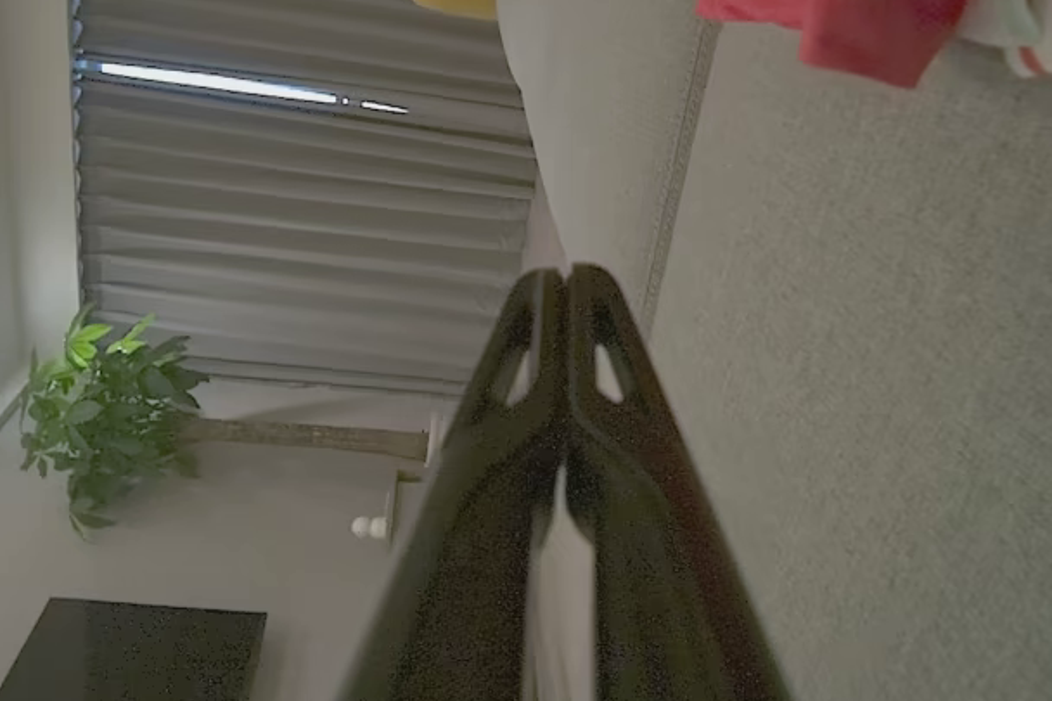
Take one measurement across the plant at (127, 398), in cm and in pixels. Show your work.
Physical span ≈ 70.3 cm
Endpoints: (40, 474), (184, 350)
Span in pixels = √((184 − 40)² + (474 − 350)²) = 190 px
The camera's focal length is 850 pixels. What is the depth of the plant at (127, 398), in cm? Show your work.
Depth = focal length × physical span ÷ span in pixels = 850 × 70.3 ÷ 190 = 314.5 cm
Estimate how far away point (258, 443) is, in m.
3.566
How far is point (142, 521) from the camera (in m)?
3.210
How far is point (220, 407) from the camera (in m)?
3.895
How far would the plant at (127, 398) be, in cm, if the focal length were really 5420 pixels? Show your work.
Depth = focal length × physical span ÷ span in pixels = 5420 × 70.3 ÷ 190 = 2005.4 cm
